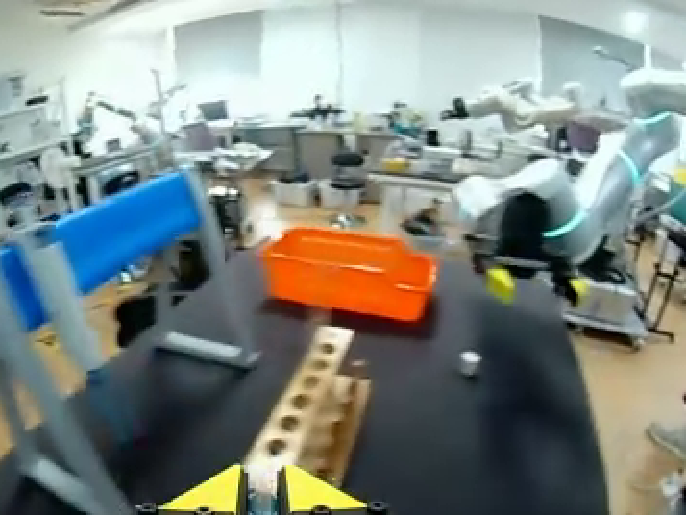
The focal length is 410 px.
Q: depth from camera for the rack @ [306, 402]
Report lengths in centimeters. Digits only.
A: 36.8
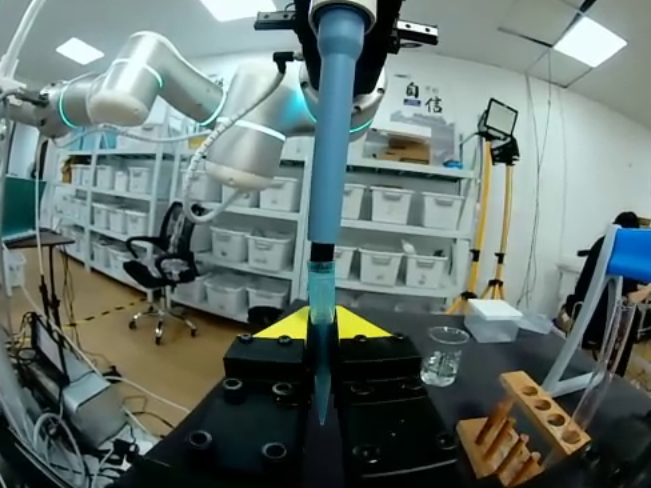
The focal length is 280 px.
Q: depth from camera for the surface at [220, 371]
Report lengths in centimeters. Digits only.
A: 148.2
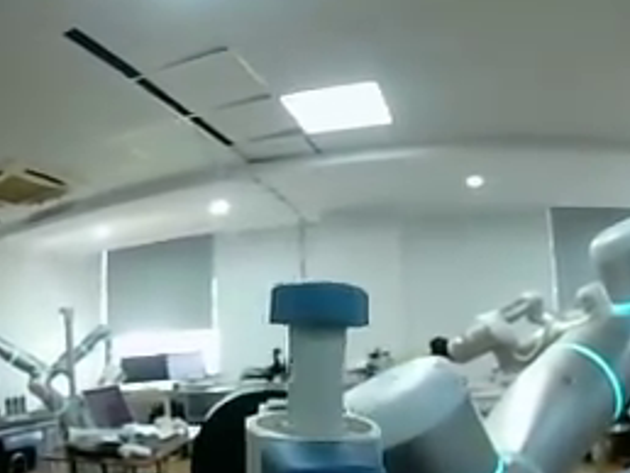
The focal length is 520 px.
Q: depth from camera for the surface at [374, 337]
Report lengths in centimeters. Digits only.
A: 522.2
